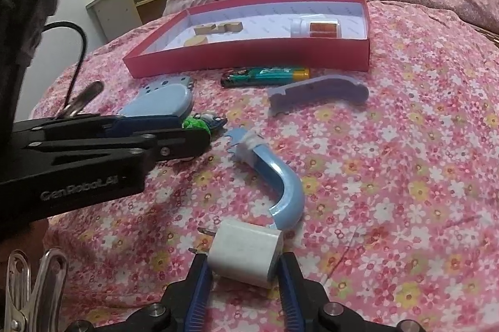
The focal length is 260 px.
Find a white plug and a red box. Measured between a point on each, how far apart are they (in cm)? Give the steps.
White plug: pixel (245, 252), depth ~ 10.8 cm
Red box: pixel (160, 54), depth ~ 24.3 cm
Offset across the image ~ 20.0 cm
Depth offset = 24.3 - 10.8 = 13.5 cm
Distance = sqrt(offset across the image**2 + depth offset**2) = sqrt(20.0**2 + 13.5**2) = 24.1 cm
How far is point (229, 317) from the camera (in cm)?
11.5
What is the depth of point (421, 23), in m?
0.28
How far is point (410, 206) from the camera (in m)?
0.12
